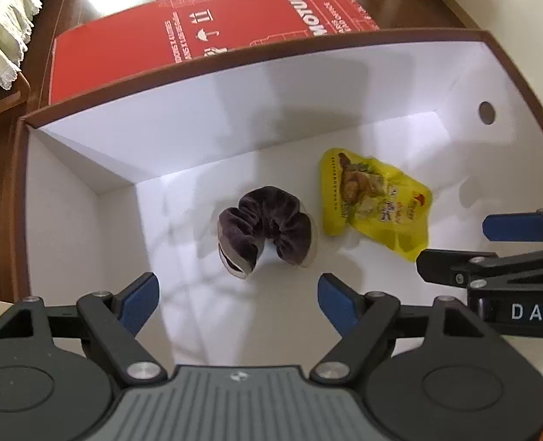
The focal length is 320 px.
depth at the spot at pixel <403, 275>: 242 mm
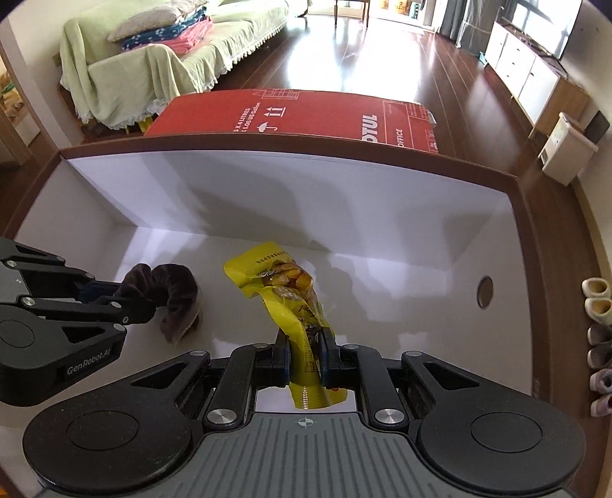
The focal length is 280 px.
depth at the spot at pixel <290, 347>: 116 mm
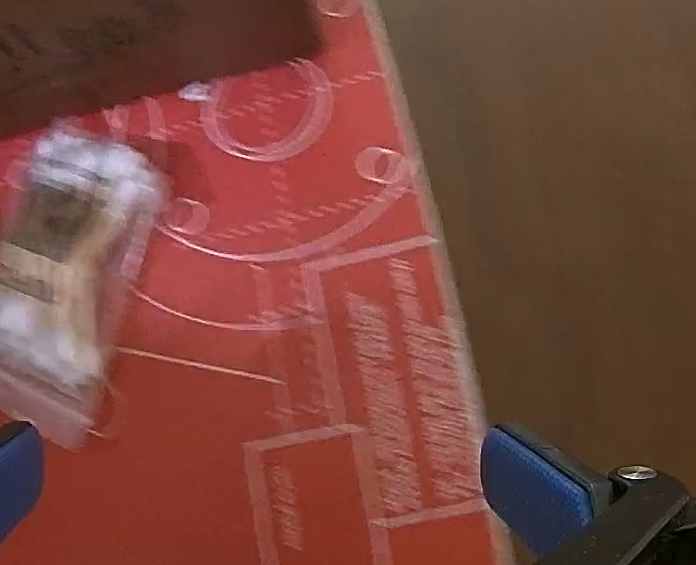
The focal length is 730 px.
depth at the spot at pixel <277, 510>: 217 mm
